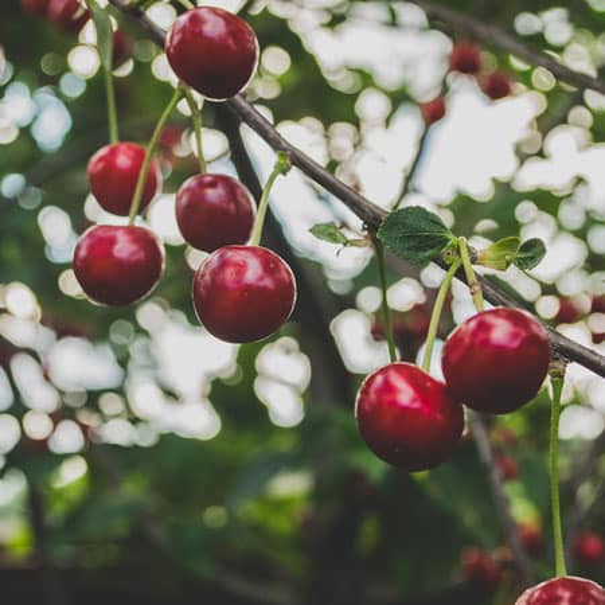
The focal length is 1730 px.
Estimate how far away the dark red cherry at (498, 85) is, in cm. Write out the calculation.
Endpoints: (480, 85), (512, 85)
Physical size ≈ 3.5 cm
Apparent size = 512 − 480 = 32 px
Distance = focal length × physical size / apparent size = 1730 × 3.5 / 32 = 189.2 cm
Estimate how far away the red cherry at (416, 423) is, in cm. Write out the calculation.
Endpoints: (409, 363), (409, 471)
Physical size ≈ 2.1 cm
Apparent size = 471 − 363 = 108 px
Distance = focal length × physical size / apparent size = 1730 × 2.1 / 108 = 33.6 cm
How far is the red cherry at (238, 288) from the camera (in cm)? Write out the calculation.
Endpoints: (192, 294), (296, 294)
Physical size ≈ 2.1 cm
Apparent size = 296 − 192 = 104 px
Distance = focal length × physical size / apparent size = 1730 × 2.1 / 104 = 34.9 cm
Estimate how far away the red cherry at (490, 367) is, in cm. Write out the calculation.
Endpoints: (442, 360), (551, 360)
Physical size ≈ 2.0 cm
Apparent size = 551 − 442 = 109 px
Distance = focal length × physical size / apparent size = 1730 × 2.0 / 109 = 31.7 cm
